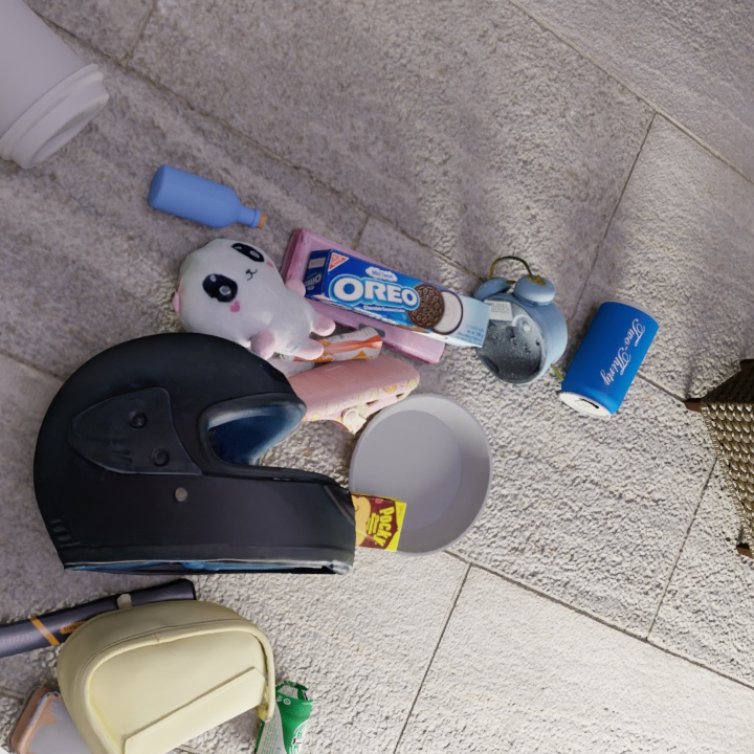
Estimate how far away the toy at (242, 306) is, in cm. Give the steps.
Edges: (178, 271), (334, 328)
True span ≈ 17.9 cm
Span in the image = √((334 − 178)² + (328 − 271)²) = 166 px
Focal length ≈ 960 px
Depth = focal length × true span / span in the image = 960 × 17.9 / 166 = 103.5 cm
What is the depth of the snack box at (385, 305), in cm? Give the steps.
Edges: (305, 268), (487, 327)
True span ≈ 22.1 cm
Span in the image = √((487 − 305)² + (327 − 268)²) = 191 px
Depth = focal length × true span / span in the image = 960 × 22.1 / 191 = 111.1 cm
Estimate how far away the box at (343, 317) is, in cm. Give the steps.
Edges: (280, 269), (444, 346)
True span ≈ 21.7 cm
Span in the image = √((444 − 280)² + (346 − 269)²) = 181 px
Depth = focal length × true span / span in the image = 960 × 21.7 / 181 = 115.1 cm
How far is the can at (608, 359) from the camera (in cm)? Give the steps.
Edges: (633, 306), (580, 413)
True span ≈ 15.7 cm
Span in the image = √((633 − 580)² + (413 − 306)²) = 119 px
Depth = focal length × true span / span in the image = 960 × 15.7 / 119 = 126.7 cm
